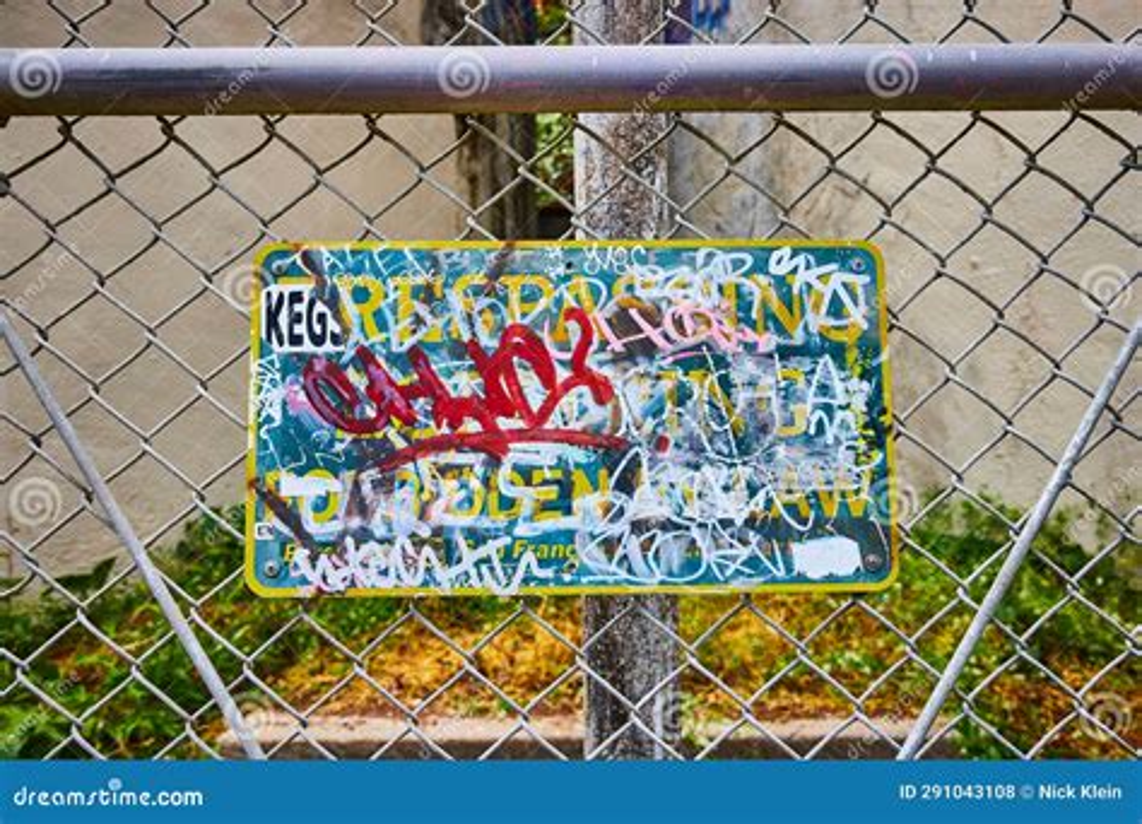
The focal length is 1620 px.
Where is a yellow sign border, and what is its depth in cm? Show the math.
Pixel: (577, 591)
Edges: (249, 432), (895, 442)
Size in the image = sqrt((895 - 249)^2 + (442 - 432)^2) = 646 px
Real size ≈ 46.0 cm
Distance from the camera = focal length * real size / size in the image = 1620 * 46.0 / 646 = 115.4 cm
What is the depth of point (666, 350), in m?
1.164
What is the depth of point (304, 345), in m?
1.164
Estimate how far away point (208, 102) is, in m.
1.119
